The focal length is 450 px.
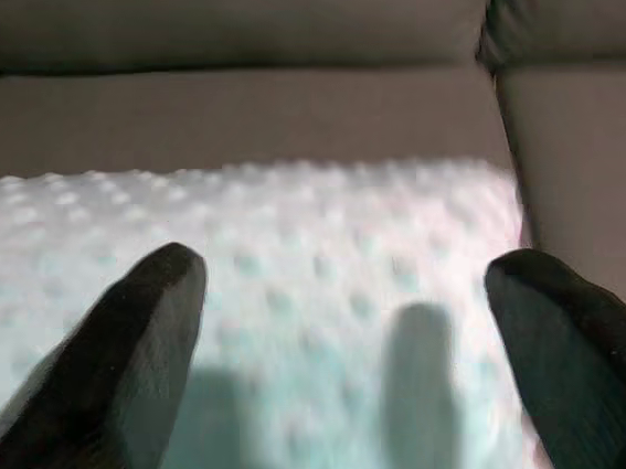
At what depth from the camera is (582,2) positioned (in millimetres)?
392

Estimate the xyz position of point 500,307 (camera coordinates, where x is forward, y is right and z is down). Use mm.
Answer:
(100, 41, 16)

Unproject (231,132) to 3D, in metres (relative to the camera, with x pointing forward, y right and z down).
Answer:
(0.385, -0.069, -0.086)

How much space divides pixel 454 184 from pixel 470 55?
0.310 metres

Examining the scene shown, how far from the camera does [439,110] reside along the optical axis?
39.4 cm

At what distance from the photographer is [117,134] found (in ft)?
1.312

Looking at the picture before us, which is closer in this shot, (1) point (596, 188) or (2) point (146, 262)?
(2) point (146, 262)

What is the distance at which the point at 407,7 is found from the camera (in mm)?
405

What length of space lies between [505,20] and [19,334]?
45.4cm

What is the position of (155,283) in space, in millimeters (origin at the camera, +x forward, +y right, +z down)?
(81, -28, 9)

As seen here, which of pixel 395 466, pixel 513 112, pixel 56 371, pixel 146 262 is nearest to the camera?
pixel 56 371

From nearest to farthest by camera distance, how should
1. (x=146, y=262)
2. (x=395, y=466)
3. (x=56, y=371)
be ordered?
(x=56, y=371) < (x=146, y=262) < (x=395, y=466)

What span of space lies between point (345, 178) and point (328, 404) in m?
0.091

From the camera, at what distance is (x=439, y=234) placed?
0.157 metres

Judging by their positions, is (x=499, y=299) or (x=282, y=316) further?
(x=282, y=316)

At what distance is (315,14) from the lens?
1.338 ft

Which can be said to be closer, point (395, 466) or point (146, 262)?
point (146, 262)

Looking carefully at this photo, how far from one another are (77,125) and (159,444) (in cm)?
41.3

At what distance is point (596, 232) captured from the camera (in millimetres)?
308

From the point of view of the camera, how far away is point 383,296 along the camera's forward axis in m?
0.139

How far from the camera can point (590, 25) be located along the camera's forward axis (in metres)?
0.399

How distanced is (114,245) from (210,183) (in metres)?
0.044

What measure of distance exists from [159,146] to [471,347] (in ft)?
1.074
